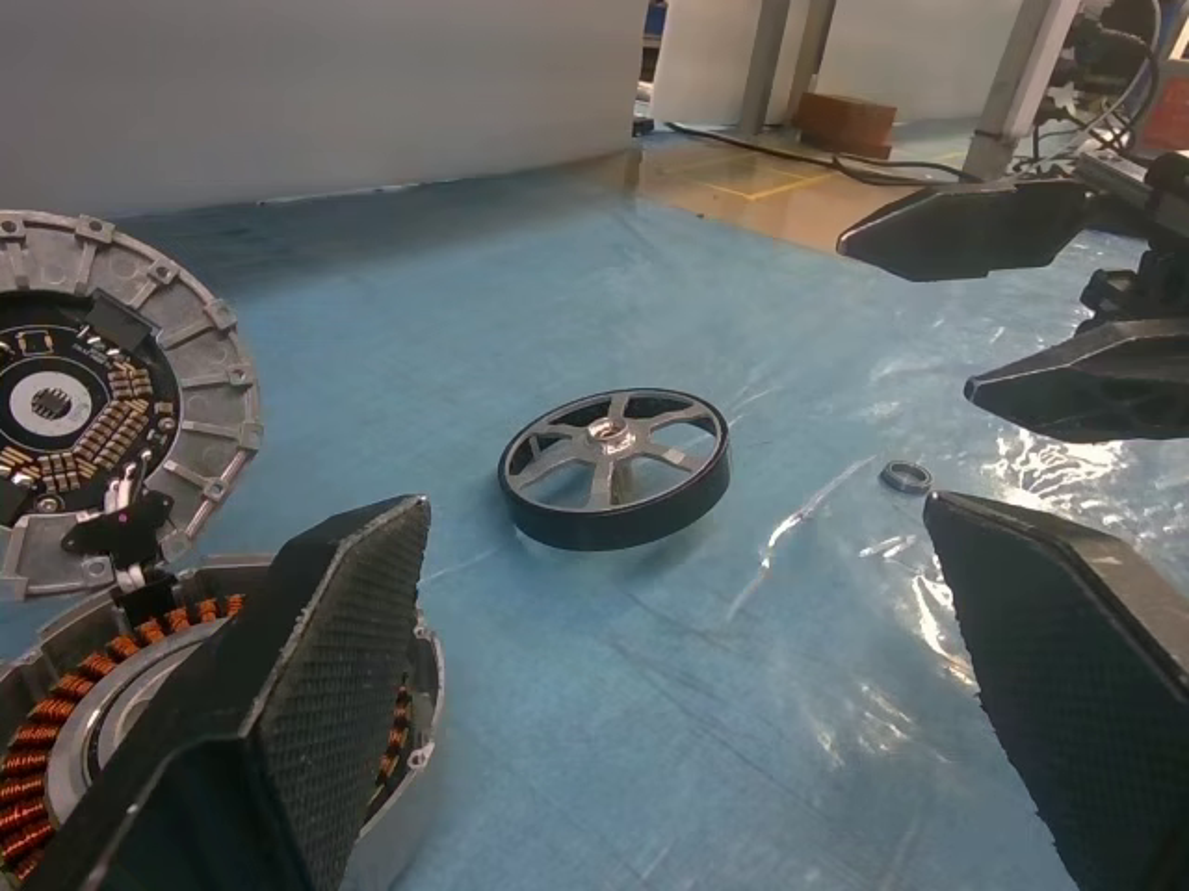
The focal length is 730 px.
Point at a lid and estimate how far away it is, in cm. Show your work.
Location: (125, 366)
Edges: (130, 238), (130, 587)
Apparent size = 587 - 238 = 349 px
Actual size: about 9.0 cm
Distance = focal length * actual size / apparent size = 730 * 9.0 / 349 = 18.8 cm
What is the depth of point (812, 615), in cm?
23.4
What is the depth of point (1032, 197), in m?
0.212
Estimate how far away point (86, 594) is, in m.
0.171
